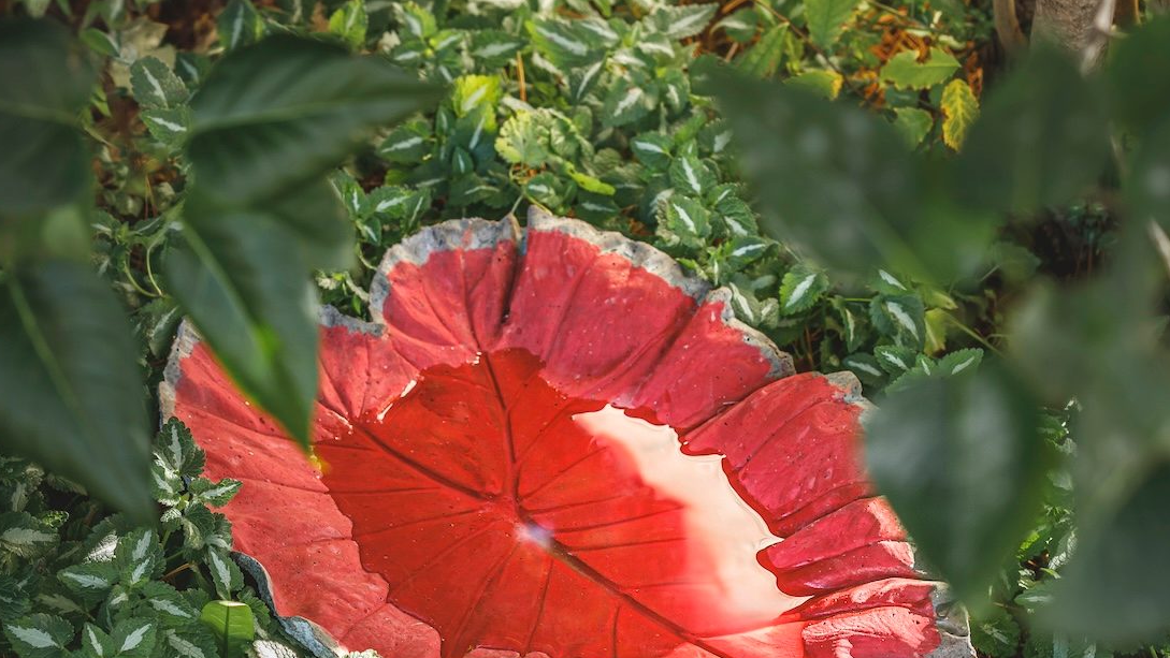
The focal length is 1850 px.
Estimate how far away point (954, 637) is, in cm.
108.5
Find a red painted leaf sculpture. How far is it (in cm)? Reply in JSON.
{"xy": [595, 522], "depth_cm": 111.6}
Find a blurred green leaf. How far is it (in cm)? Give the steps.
Pixel: (251, 301)
Edges: (216, 207), (306, 442)
Size in the image = √((306 - 216)² + (442 - 207)²) = 252 px
Actual size ≈ 8.8 cm
Depth = focal length · actual size / size in the image = 1850 · 8.8 / 252 = 64.6 cm
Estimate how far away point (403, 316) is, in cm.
119.5
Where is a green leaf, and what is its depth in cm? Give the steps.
Pixel: (290, 116)
Edges: (190, 152), (406, 72)
Size in the image = √((406 - 190)² + (152 - 72)²) = 230 px
Actual size ≈ 8.2 cm
Depth = focal length · actual size / size in the image = 1850 · 8.2 / 230 = 66.0 cm
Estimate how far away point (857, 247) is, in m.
0.637
